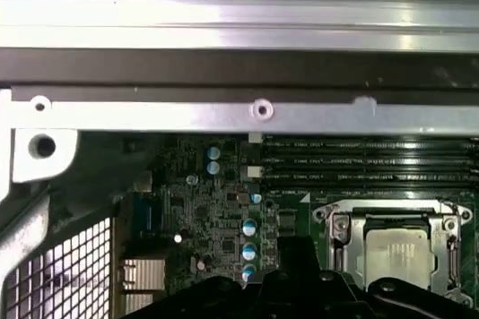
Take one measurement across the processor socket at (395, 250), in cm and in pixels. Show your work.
Real span ≈ 8.2 cm
Edge pixels: (328, 249), (458, 251)
Apparent span = √((458 - 328)² + (251 - 249)²) = 130 px
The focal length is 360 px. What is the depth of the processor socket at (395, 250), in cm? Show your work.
Distance = focal length × real span / apparent span = 360 × 8.2 / 130 = 22.7 cm
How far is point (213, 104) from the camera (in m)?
0.079
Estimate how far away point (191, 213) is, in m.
0.226
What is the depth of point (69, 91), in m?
0.079
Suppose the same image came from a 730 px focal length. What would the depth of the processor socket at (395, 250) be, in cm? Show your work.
Distance = focal length × real span / apparent span = 730 × 8.2 / 130 = 46.0 cm
